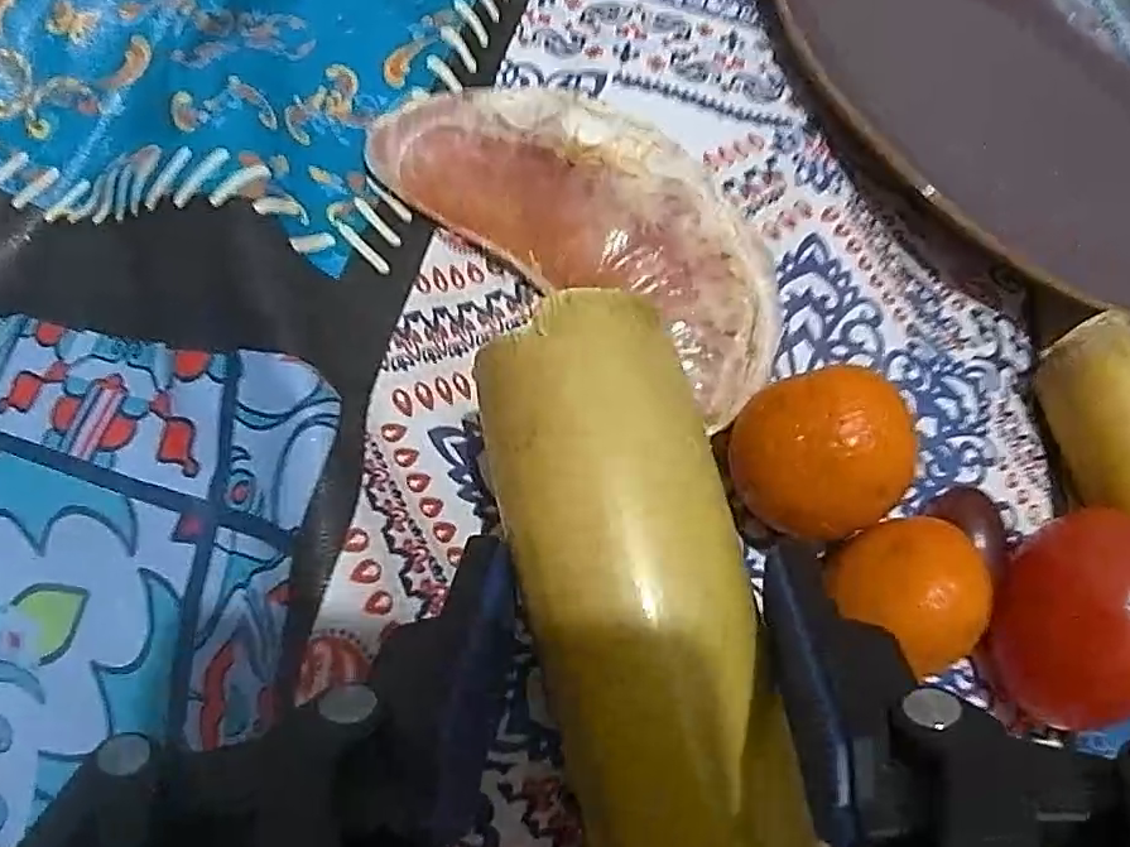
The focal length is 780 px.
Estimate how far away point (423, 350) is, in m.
0.147
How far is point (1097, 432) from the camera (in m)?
0.168
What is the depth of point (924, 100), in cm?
22.4
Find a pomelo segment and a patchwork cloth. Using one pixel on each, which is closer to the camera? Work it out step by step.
Pomelo segment: at (568, 217), depth ≈ 16.4 cm
Patchwork cloth: at (76, 331), depth ≈ 13.2 cm
Comparison: 13.2 < 16.4
Closer: patchwork cloth
